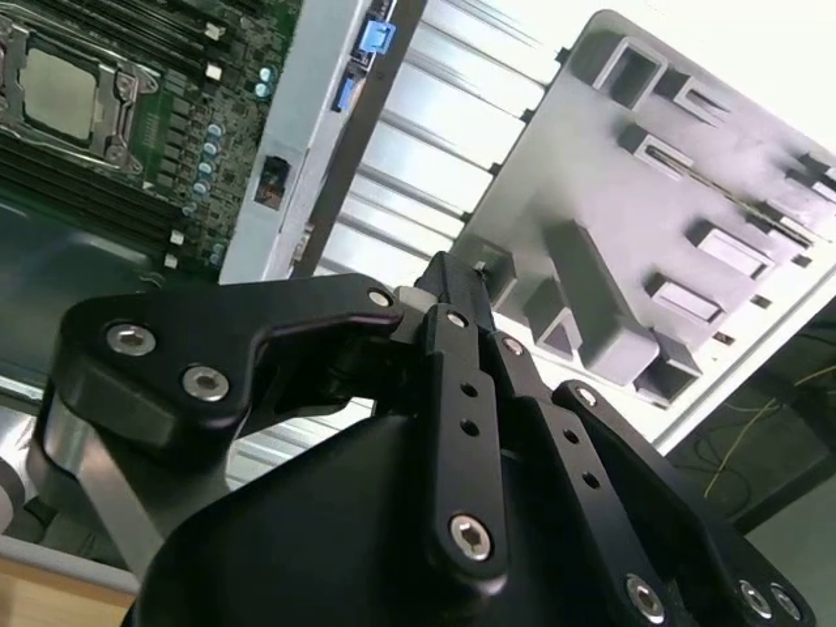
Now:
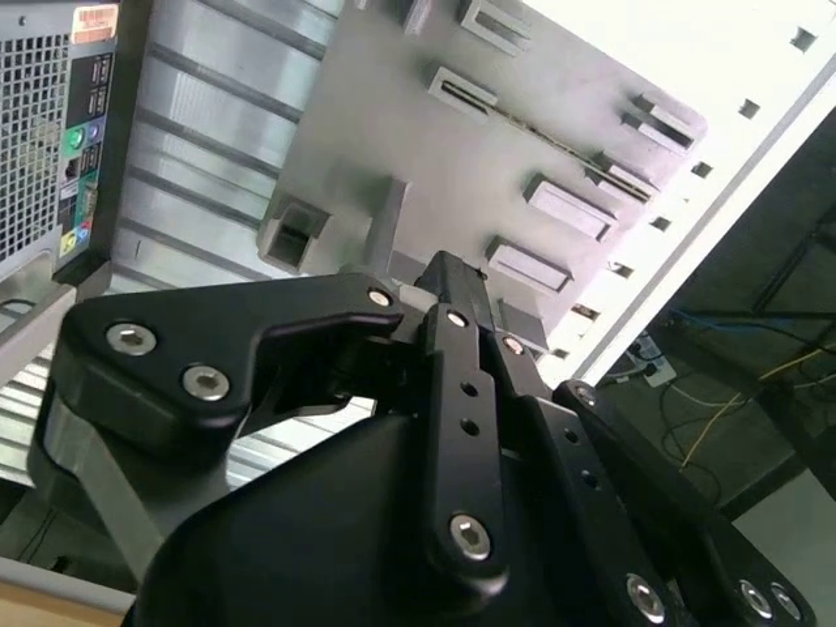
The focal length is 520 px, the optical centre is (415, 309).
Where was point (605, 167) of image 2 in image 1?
[775, 217]
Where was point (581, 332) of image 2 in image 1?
[716, 356]
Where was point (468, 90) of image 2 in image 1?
[669, 154]
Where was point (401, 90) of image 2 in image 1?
[596, 149]
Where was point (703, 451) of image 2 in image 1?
[735, 455]
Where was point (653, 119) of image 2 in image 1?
[826, 178]
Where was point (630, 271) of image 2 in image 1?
[768, 302]
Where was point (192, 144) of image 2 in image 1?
[395, 192]
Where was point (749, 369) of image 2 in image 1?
[785, 375]
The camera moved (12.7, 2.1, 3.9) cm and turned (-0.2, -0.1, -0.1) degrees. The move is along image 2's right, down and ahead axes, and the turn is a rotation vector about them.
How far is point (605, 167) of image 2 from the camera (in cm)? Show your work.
Match in image 1: (775, 217)
Lens distortion: small
Without the rotation = (775, 217) rotated by (0.2, 0.1, 0.1) degrees = (777, 216)
Shift in x = 777 - 605 = 172 px
Pixels from centre = 777 - 415 = 362 px
Depth = (focal length * move right - pixels from centre * move ahead) / shift = (520 * 12.7 - 362 * 3.9) / 172 = (6604 - 1411.8) / 172 = 5192.2 / 172 = 30.2 cm
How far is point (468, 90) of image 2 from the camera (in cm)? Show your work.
Match in image 1: (669, 154)
Lens distortion: small
Without the rotation = (669, 154) rotated by (0.2, 0.1, 0.1) degrees = (671, 152)
Shift in x = 671 - 468 = 203 px
Pixels from centre = 671 - 415 = 256 px
Depth = (focal length * move right - pixels from centre * move ahead) / shift = (520 * 12.7 - 256 * 3.9) / 203 = (6604 - 998.4) / 203 = 5605.6 / 203 = 27.6 cm
